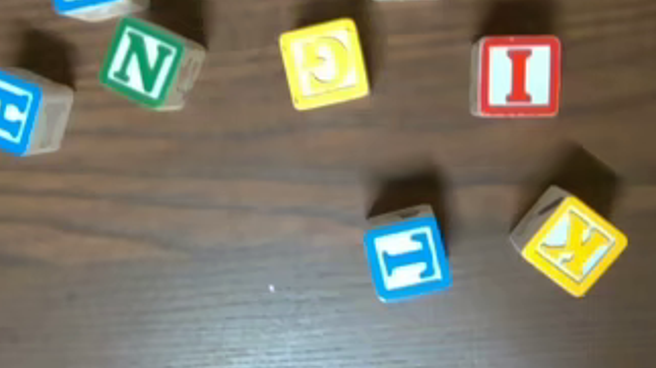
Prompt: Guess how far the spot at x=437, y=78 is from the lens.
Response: 28.6 cm.

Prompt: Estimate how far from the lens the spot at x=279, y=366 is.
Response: 30.9 cm.

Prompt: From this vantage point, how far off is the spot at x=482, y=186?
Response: 29.0 cm.

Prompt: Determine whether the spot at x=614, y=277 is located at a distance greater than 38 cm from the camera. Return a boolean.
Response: False

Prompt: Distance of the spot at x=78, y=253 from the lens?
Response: 31.1 cm.

